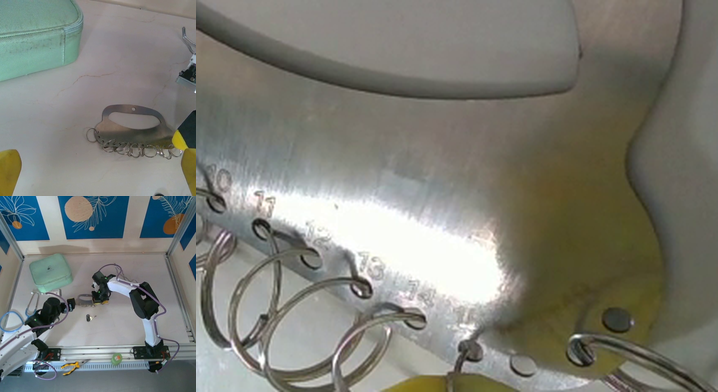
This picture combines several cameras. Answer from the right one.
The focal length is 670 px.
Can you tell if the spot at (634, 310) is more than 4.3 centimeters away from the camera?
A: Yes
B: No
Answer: A
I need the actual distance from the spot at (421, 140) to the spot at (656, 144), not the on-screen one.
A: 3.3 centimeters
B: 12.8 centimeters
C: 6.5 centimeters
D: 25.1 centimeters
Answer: A
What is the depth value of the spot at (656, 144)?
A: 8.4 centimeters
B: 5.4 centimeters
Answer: A
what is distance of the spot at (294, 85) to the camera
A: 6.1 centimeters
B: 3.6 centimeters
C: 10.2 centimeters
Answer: C
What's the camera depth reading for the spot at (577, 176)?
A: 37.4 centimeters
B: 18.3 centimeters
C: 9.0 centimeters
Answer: C
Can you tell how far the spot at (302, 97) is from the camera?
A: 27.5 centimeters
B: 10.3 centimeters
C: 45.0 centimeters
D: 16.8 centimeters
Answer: B
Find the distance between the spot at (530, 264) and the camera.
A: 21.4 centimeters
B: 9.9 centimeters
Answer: B
